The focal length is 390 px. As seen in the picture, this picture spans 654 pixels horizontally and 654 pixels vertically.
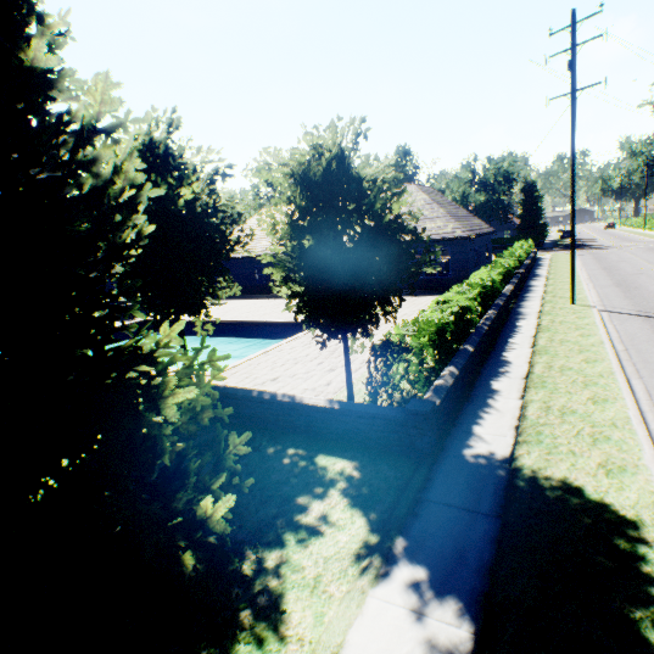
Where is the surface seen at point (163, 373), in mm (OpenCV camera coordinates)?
(-1816, 507, 4463)

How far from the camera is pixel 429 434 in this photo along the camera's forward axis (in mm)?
6993

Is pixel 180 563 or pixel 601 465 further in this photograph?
pixel 601 465

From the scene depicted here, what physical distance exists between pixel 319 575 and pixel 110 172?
5.48m

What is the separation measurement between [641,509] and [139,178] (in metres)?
7.56

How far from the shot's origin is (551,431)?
733cm

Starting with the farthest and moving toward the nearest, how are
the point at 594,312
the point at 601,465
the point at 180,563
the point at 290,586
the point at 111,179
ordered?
the point at 594,312 > the point at 601,465 > the point at 290,586 > the point at 111,179 > the point at 180,563

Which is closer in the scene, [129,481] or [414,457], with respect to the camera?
[129,481]

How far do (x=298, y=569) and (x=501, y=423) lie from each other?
4.88 meters

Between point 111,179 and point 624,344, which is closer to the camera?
point 111,179

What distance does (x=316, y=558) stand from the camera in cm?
530

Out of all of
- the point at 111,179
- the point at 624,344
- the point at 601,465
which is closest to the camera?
the point at 111,179

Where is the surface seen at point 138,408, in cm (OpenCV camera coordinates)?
(-174, 75, 372)

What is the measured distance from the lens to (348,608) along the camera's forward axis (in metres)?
4.43

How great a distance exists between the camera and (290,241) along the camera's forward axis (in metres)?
8.39

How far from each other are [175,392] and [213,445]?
5442 millimetres

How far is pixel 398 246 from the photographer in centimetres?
775

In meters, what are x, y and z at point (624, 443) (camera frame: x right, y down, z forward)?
(5.17, 2.02, 6.67)

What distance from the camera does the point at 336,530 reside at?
18.8 feet

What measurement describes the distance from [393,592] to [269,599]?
147 cm

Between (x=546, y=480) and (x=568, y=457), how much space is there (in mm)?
840

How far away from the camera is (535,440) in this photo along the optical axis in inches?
280

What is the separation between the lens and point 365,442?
781cm
